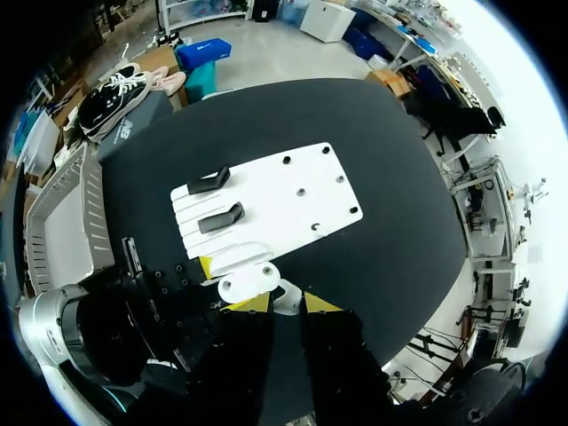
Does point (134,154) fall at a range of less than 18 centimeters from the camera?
No

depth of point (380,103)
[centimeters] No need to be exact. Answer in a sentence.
Point (380,103) has a depth from the camera of 41 centimeters.

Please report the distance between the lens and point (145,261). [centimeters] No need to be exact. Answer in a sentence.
The z-distance from the camera to point (145,261) is 24 centimeters.

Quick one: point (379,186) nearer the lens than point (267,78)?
Yes

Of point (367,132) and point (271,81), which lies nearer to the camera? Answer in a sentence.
Between point (367,132) and point (271,81), the one more in the foreground is point (367,132).

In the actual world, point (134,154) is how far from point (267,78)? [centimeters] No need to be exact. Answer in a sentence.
The direct distance between point (134,154) and point (267,78) works out to 149 centimeters.

